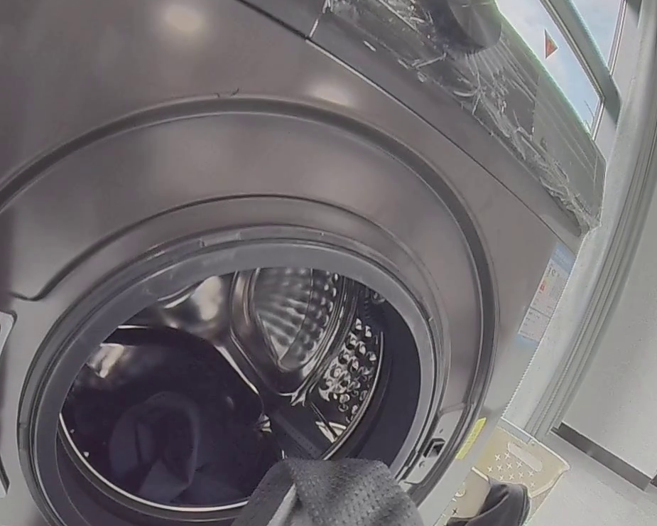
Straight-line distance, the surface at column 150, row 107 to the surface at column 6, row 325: one hundred thirty-one millimetres.
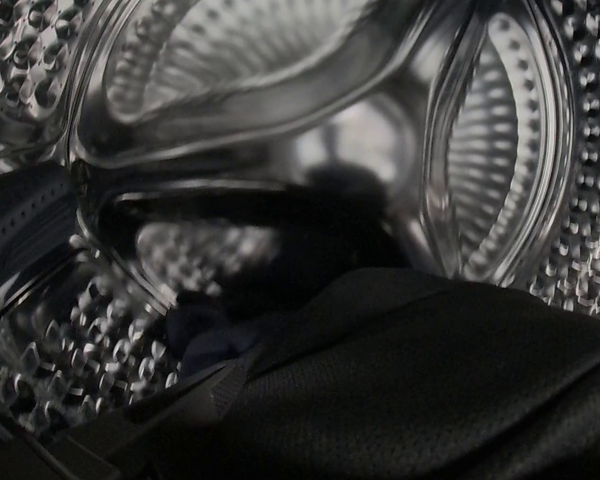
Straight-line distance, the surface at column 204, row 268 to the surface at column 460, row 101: two hundred sixty-nine millimetres.
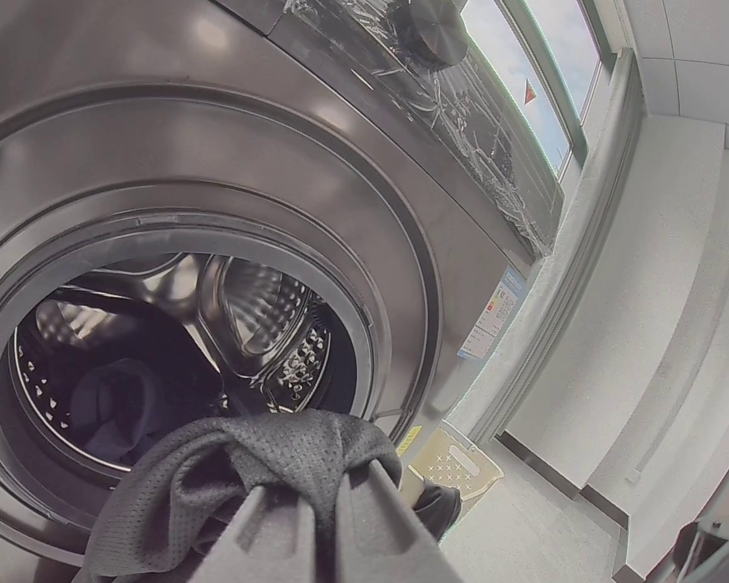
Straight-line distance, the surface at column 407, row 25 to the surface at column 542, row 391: two thousand four hundred sixty millimetres.
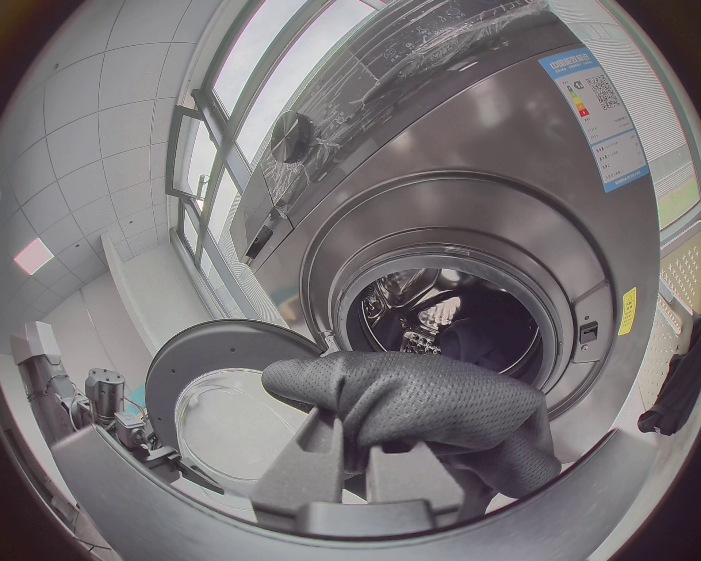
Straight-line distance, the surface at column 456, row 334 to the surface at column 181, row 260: four thousand one hundred seventeen millimetres.
